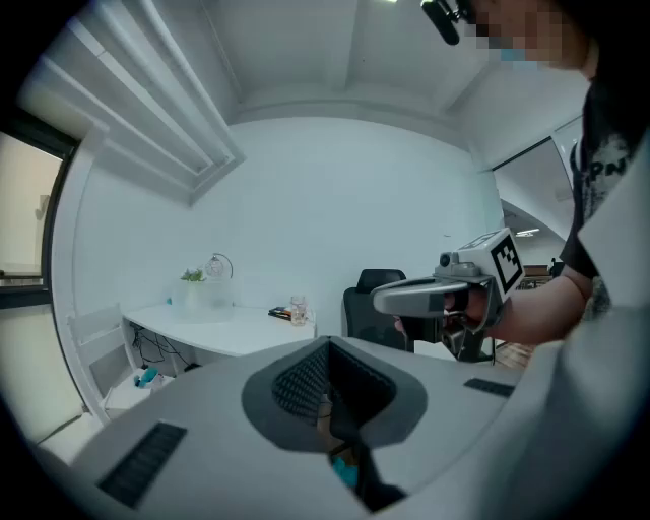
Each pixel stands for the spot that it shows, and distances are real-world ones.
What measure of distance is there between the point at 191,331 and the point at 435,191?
1.966m

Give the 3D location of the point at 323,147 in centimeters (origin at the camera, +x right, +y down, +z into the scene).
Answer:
(-2.0, -95.0, 111.7)

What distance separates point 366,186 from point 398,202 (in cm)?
29.0

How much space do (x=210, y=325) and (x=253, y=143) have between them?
58.41 inches

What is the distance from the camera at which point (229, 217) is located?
1099 millimetres

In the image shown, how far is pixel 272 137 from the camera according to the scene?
1.117 metres

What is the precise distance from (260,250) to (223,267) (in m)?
0.312

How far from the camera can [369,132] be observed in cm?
112.5

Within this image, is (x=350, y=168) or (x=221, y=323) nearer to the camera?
(x=221, y=323)

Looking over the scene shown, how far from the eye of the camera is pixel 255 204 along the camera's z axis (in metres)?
1.103

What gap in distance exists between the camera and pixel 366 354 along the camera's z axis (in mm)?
81

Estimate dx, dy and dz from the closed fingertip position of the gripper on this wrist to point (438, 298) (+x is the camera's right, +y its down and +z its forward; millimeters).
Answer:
(108, -15, 25)

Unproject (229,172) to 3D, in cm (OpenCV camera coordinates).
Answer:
(-85.3, -78.2, 110.9)

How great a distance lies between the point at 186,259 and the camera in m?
1.089

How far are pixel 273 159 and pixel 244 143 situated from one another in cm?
39.9

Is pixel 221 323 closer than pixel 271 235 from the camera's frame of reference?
Yes

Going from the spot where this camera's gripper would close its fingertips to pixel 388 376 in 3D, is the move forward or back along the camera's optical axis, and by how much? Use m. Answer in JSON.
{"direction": "back", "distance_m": 0.055}

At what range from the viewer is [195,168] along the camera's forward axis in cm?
105.9

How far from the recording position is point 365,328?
0.920m

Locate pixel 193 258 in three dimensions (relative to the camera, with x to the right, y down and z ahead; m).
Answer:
(-1.151, -0.018, 1.090)

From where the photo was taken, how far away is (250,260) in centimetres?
109.3

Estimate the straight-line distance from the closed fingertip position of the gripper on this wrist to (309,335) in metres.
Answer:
0.692

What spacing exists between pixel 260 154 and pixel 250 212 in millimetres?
542

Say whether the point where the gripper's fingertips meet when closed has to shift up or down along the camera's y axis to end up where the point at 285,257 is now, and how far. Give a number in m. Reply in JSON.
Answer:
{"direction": "up", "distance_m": 0.076}

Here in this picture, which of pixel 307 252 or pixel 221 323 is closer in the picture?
pixel 221 323
